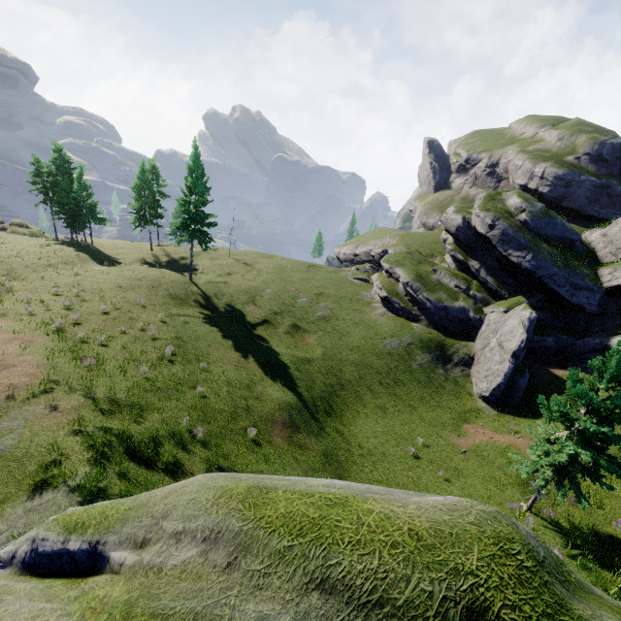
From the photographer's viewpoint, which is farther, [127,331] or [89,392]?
[127,331]

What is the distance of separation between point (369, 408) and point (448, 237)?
86.3 feet

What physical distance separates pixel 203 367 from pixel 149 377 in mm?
4424

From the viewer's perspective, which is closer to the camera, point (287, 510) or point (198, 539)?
point (287, 510)

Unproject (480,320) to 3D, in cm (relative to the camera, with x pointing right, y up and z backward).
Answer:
(1846, -110, -3366)

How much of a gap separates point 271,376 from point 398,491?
75.6 feet

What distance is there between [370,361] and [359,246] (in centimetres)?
3135

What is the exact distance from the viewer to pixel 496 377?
27250mm

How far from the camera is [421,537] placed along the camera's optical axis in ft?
6.40

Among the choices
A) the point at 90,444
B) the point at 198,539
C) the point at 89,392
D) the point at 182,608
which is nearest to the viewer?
the point at 182,608

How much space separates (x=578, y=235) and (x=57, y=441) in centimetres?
4332

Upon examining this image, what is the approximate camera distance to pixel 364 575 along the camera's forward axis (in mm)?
1868

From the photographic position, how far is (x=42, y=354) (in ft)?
56.8

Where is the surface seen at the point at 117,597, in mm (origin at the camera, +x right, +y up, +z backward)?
(-1550, -2307, -2498)

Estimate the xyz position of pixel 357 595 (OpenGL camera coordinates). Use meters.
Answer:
(0.28, -1.69, -1.85)

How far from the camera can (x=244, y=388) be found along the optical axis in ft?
74.1

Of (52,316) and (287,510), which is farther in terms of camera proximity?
(52,316)

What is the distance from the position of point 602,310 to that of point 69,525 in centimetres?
3947

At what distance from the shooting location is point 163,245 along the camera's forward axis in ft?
190

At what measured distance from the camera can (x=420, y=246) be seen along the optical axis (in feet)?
154

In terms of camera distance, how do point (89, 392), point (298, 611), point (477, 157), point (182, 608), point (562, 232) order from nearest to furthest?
point (298, 611) → point (182, 608) → point (89, 392) → point (562, 232) → point (477, 157)

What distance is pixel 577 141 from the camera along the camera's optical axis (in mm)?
49094

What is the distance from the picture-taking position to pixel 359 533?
2061mm
